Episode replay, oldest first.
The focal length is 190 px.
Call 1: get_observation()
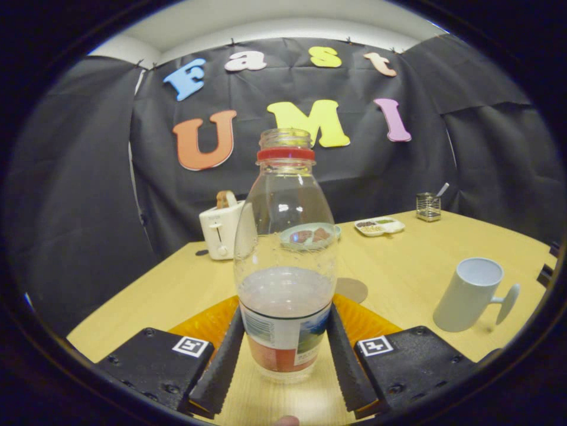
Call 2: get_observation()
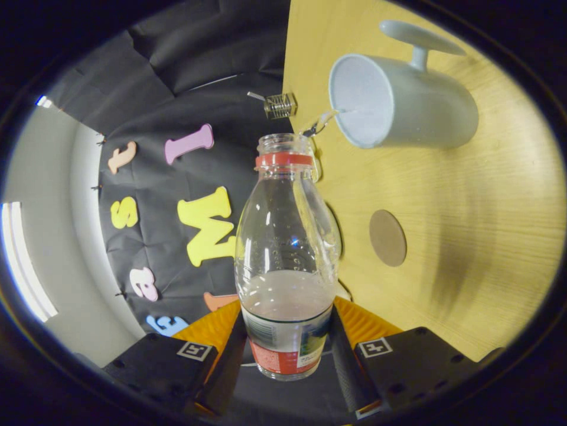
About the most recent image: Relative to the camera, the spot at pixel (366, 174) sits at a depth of thirty-four centimetres.
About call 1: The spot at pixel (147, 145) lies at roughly seventy-two centimetres from the camera.
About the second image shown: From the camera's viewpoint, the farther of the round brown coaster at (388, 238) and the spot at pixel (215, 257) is the spot at pixel (215, 257).
